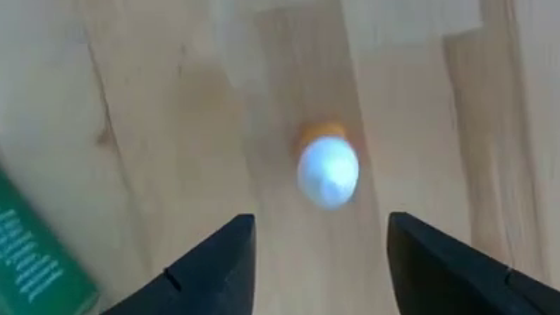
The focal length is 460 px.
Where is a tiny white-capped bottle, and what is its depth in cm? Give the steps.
Position in the image: (329, 163)
Edge pixels: (298, 165), (358, 165)
Apparent size = 358 - 298 = 60 px
Actual size: about 1.7 cm
Depth = focal length * actual size / apparent size = 460 * 1.7 / 60 = 13.0 cm
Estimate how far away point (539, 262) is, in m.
0.166
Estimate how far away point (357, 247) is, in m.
0.170
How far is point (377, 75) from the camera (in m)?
0.155
